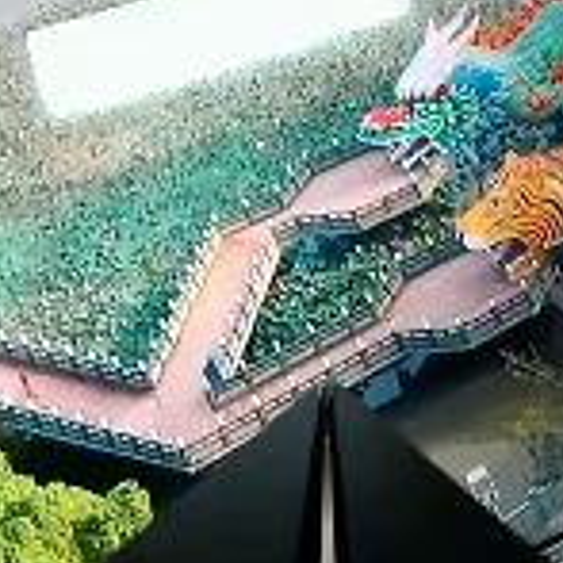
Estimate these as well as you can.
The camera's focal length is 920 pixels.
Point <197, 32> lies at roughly 460 mm from the camera.
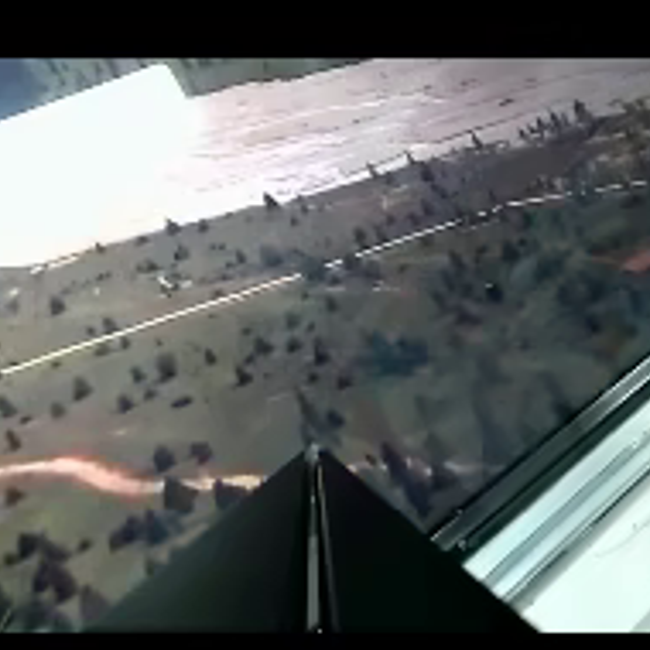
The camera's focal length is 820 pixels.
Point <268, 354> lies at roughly 482 mm from the camera.
